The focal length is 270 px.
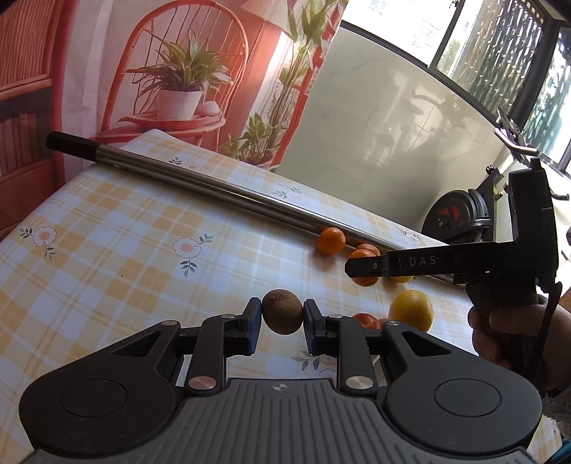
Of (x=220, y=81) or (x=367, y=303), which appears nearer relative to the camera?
(x=367, y=303)

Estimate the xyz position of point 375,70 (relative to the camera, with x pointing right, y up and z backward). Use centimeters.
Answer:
(48.4, 86.6, -109.1)

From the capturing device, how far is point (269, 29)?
24.62 inches

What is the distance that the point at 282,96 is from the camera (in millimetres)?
931

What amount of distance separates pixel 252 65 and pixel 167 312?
2.533 feet

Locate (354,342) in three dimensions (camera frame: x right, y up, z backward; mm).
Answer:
(24, -33, -81)

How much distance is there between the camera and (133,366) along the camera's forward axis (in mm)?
61

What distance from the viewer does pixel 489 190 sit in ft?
3.274

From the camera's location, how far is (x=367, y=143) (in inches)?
52.62

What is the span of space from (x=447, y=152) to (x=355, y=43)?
827 mm

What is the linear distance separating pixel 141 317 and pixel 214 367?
0.162 m

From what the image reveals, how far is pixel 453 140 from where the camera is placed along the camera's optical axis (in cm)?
125.8

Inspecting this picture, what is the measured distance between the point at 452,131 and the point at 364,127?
0.564 metres

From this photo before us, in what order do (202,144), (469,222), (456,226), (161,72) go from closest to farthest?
(161,72) → (202,144) → (469,222) → (456,226)

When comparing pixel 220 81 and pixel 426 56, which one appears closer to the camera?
pixel 220 81

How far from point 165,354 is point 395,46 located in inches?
64.77

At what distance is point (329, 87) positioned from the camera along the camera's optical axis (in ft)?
3.818

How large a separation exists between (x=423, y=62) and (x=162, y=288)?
166.1 cm

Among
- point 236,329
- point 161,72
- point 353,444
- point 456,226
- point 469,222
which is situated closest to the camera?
point 353,444

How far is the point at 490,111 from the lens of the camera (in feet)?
3.854

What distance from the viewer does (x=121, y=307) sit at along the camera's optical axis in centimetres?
19.3

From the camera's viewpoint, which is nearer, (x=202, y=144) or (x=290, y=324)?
(x=290, y=324)

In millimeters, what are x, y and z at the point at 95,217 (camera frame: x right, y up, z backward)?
(-210, 27, -250)
